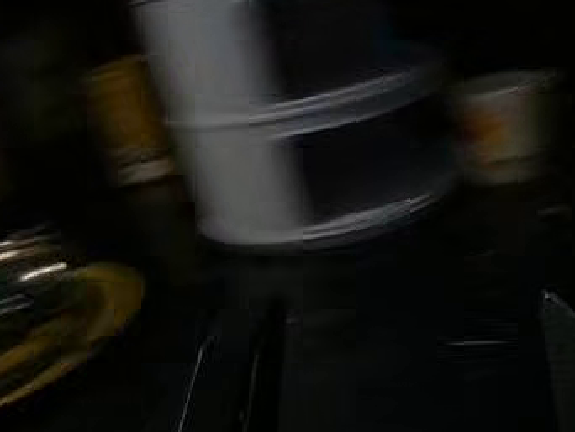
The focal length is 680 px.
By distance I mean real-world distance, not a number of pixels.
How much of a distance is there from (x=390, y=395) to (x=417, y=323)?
0.223 ft

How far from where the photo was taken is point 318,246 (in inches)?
20.26

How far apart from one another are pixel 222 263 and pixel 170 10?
0.621 ft

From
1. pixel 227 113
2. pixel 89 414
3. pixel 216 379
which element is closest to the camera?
pixel 216 379

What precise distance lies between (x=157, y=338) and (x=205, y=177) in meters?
0.14

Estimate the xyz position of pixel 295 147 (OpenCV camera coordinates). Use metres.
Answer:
(0.006, -0.050, 0.495)

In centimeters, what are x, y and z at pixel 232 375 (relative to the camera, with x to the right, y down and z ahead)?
(-0.6, 1.9, 8.2)

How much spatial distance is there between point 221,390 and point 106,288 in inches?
16.81

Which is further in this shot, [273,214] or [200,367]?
[273,214]

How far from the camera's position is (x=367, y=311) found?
0.41 meters

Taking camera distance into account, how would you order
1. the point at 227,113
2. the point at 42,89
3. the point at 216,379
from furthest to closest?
the point at 42,89, the point at 227,113, the point at 216,379

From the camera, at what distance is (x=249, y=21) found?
0.46 m

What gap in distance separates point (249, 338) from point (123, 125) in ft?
2.58

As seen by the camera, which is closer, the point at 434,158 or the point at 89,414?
the point at 89,414

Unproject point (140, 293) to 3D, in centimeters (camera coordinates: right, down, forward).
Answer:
(-10.5, 5.6, 50.8)

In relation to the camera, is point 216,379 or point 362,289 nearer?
point 216,379

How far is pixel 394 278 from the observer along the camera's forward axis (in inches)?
17.41

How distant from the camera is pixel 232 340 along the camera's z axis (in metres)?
0.09

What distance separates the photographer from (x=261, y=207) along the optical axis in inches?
20.32

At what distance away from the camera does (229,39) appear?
47.1 centimetres

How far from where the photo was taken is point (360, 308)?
1.373 feet

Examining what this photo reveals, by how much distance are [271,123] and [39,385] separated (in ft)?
0.73

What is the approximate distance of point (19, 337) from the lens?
0.42 meters
